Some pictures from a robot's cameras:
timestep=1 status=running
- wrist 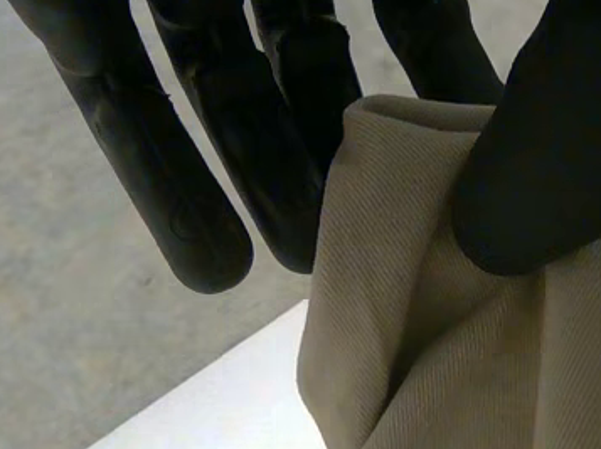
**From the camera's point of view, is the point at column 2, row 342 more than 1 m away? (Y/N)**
N

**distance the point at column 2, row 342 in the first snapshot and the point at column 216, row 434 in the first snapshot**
0.233 m or so.

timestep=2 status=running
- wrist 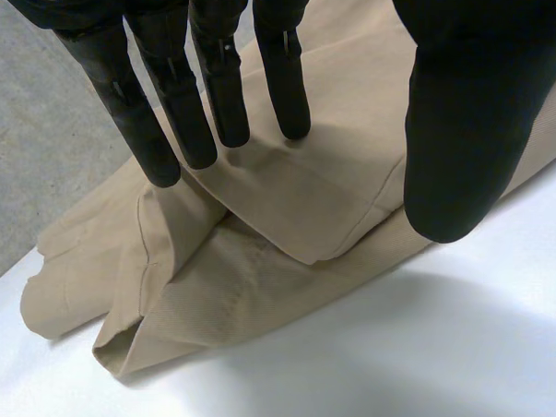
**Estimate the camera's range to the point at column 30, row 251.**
Maybe 0.541 m.

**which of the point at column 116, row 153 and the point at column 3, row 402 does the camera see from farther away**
The point at column 116, row 153 is more distant.

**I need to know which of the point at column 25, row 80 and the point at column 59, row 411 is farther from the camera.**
The point at column 25, row 80 is the more distant one.

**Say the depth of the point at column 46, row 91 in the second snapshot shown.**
The depth is 0.549 m.

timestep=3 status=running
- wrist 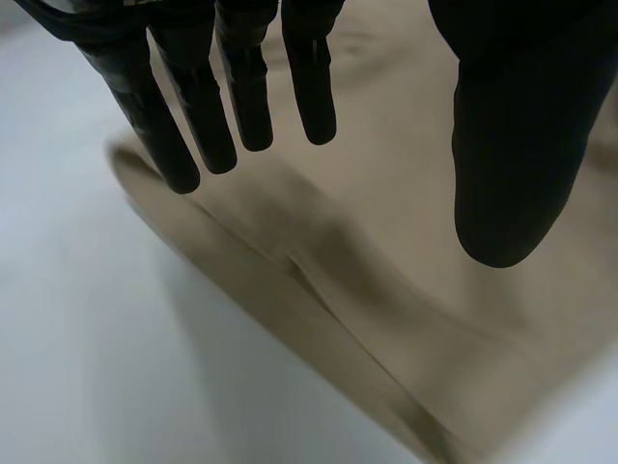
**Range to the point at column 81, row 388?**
The camera is 0.181 m from the point at column 81, row 388.

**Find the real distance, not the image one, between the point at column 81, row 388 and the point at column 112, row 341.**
About 0.024 m apart.

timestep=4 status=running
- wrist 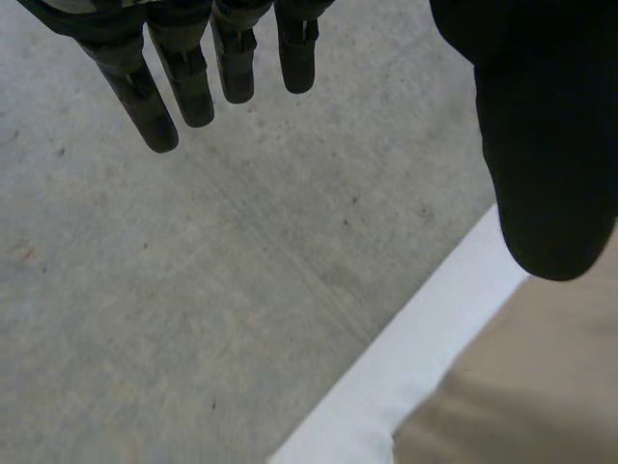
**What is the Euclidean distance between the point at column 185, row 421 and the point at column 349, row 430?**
Roughly 0.224 m.

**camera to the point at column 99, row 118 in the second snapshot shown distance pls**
The depth is 0.599 m.

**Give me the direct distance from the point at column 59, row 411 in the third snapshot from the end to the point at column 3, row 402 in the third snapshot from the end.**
Roughly 0.078 m.

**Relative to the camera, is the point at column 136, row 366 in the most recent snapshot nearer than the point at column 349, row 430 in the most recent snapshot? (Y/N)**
N

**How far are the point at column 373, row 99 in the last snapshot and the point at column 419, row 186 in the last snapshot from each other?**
approx 0.169 m

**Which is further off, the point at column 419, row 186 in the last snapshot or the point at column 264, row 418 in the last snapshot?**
The point at column 419, row 186 in the last snapshot is further away.

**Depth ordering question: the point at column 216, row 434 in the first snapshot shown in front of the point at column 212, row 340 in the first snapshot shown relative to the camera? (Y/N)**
Y

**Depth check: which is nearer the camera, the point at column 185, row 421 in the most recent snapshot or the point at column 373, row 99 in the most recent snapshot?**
The point at column 185, row 421 in the most recent snapshot is in front.

